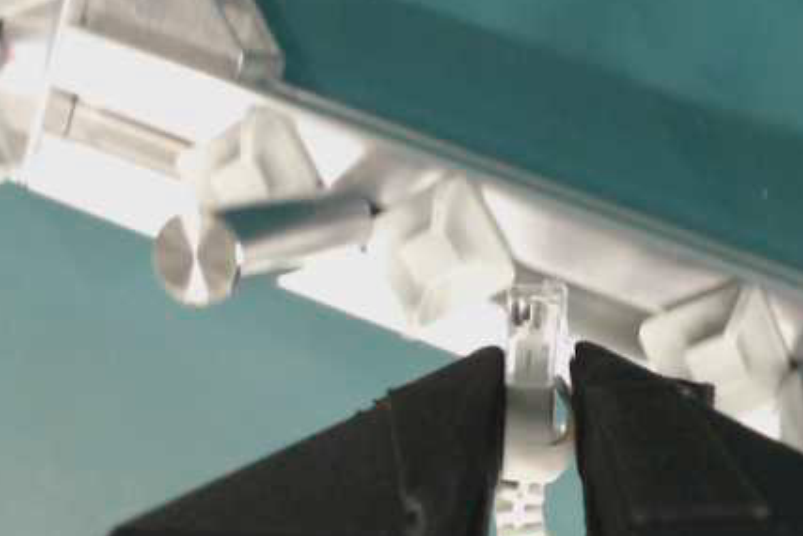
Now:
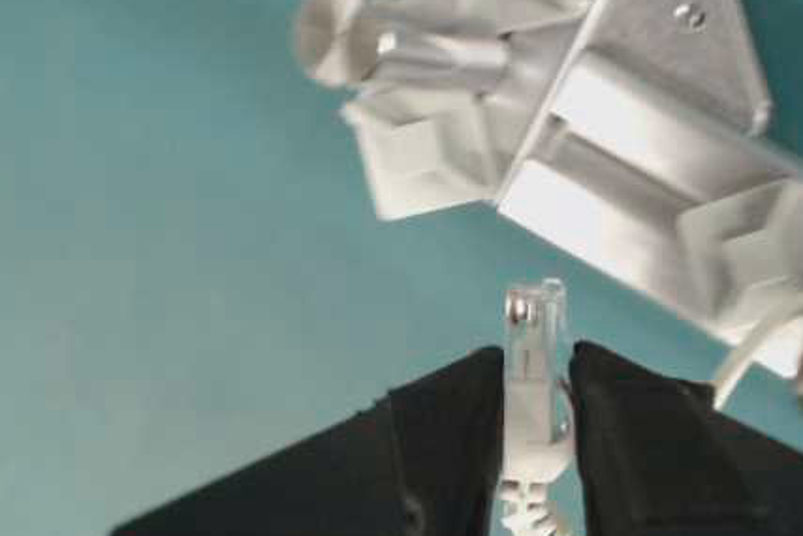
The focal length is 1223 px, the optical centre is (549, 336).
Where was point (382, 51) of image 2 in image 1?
out of view
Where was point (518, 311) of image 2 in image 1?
moved
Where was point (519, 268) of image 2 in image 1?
[111, 245]
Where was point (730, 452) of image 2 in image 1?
on the gripper
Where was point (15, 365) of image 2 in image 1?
out of view
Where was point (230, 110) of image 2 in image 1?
out of view
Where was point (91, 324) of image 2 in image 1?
out of view
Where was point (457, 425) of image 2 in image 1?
on the gripper
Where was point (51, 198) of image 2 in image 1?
out of view
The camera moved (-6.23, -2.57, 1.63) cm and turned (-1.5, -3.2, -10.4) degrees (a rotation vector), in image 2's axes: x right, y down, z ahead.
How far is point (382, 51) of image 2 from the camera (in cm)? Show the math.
Same point in image 1: out of view, so can't triangulate
Depth by eye ≈ 14.5 cm
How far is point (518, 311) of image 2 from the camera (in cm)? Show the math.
Same point in image 1: it moved, so can't triangulate
Depth by eye ≈ 16.0 cm
